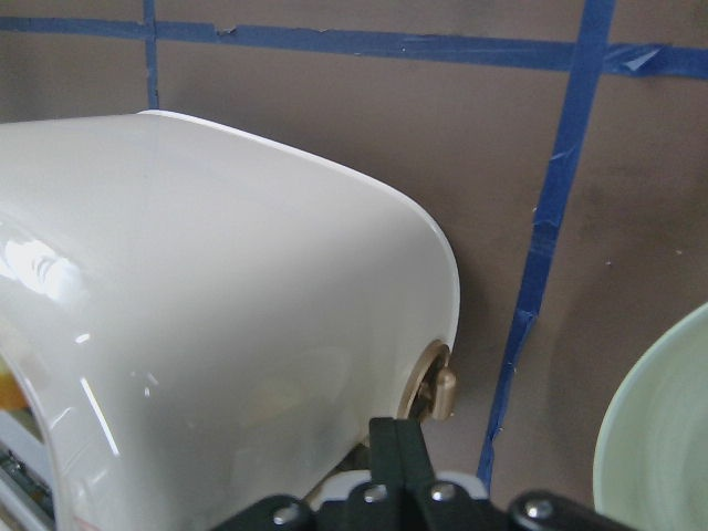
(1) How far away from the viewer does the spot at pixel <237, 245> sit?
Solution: about 150 millimeters
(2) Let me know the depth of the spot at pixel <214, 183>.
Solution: about 188 millimeters
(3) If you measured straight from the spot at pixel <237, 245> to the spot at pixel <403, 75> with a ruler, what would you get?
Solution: about 118 millimeters
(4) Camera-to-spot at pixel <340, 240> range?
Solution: about 170 millimeters
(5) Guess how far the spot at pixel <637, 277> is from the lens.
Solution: about 192 millimeters
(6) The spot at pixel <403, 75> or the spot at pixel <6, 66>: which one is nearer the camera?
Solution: the spot at pixel <403, 75>
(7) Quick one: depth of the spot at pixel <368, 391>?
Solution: about 169 millimeters
